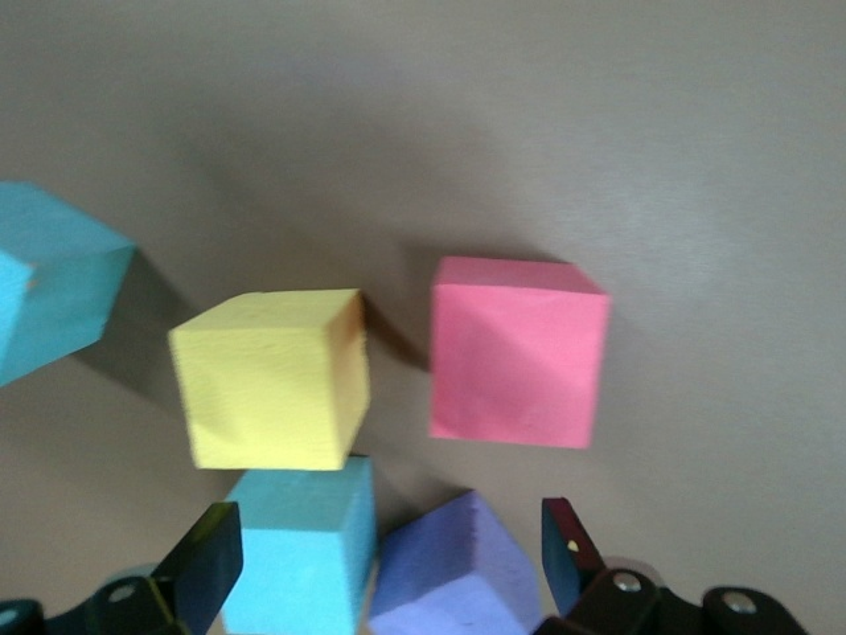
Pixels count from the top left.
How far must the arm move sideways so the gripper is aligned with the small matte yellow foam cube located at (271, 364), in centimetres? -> Left 4.5 centimetres.
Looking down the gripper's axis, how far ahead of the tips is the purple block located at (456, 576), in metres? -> 0.048 metres.
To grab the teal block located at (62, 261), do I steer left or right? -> Left.
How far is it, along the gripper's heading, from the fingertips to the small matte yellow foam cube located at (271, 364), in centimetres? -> 2.9 centimetres.
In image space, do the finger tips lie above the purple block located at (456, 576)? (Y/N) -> Y.
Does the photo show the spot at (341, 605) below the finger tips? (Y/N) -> Y.
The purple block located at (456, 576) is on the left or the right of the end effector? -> Right.
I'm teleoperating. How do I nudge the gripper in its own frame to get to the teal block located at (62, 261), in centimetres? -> Left 13.4 centimetres / up 7.8 centimetres / forward 4.9 centimetres.
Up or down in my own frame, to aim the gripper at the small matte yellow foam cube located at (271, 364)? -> Up.
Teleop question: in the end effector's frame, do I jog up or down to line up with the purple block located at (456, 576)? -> Down.
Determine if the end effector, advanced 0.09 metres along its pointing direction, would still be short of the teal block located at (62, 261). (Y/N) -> N.
